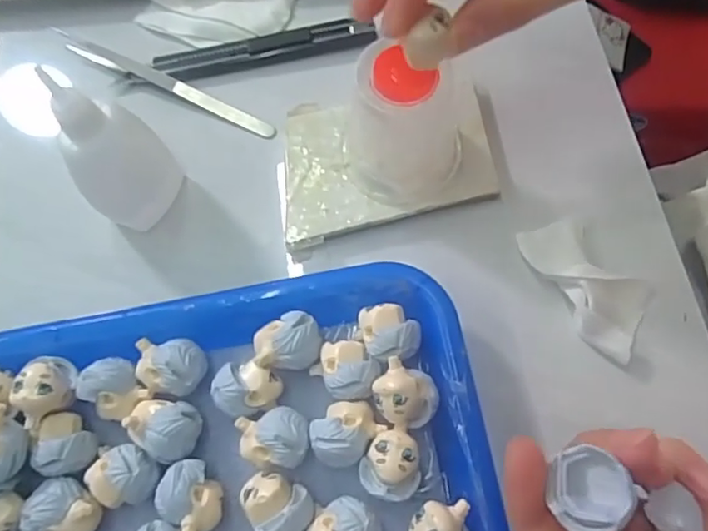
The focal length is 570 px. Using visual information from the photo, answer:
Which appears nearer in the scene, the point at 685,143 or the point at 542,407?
the point at 542,407

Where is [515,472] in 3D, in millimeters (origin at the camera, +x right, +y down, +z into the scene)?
(48, 61, 167)

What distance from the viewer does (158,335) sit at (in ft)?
0.813

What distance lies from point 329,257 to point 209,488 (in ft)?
0.380

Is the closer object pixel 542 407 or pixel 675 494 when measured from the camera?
pixel 675 494

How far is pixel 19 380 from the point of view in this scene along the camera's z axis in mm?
230

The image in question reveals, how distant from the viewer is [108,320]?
24.5 centimetres

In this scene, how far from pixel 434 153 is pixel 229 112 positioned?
4.47 inches

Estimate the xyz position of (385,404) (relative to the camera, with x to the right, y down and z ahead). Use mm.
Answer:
(13, 55, 224)

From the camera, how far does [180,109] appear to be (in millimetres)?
311

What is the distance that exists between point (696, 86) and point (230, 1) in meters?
0.496

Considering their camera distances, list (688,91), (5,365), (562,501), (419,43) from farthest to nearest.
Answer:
(688,91), (5,365), (419,43), (562,501)

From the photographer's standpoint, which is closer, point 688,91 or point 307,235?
point 307,235

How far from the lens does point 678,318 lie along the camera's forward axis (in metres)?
0.262

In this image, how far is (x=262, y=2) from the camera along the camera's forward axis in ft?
1.077

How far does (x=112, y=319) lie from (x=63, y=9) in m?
0.201

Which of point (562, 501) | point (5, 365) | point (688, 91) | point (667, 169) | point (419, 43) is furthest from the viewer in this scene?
point (688, 91)

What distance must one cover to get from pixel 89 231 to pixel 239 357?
0.106 m

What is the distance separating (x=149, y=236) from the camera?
289 millimetres

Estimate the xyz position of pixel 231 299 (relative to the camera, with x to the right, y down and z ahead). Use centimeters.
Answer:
(-5.2, 1.4, 24.5)

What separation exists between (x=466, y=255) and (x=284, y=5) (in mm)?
181

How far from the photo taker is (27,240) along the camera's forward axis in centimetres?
29.1

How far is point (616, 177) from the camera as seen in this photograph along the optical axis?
28.5 centimetres
